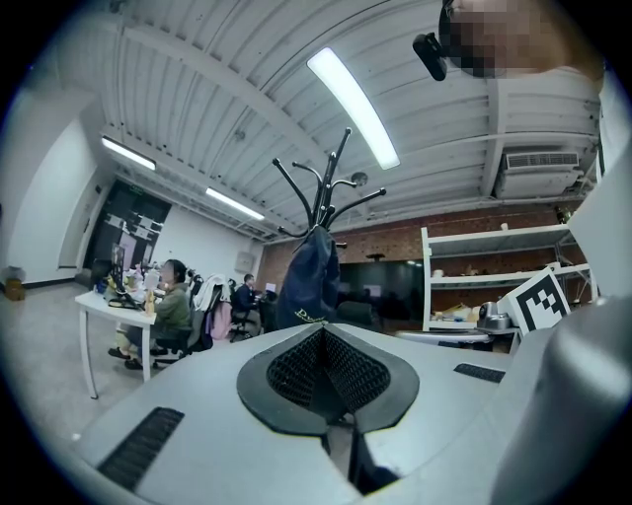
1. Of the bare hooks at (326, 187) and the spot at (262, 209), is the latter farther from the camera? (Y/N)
Y
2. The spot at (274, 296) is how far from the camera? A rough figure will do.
About 184 cm
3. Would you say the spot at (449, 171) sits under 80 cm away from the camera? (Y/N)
N
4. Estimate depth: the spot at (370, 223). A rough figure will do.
About 263 cm
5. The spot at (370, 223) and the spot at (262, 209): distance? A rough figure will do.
About 239 cm
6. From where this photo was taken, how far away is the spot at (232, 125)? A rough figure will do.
About 140 cm
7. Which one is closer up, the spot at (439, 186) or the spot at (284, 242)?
The spot at (439, 186)
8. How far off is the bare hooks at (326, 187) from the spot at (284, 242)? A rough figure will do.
About 382 cm
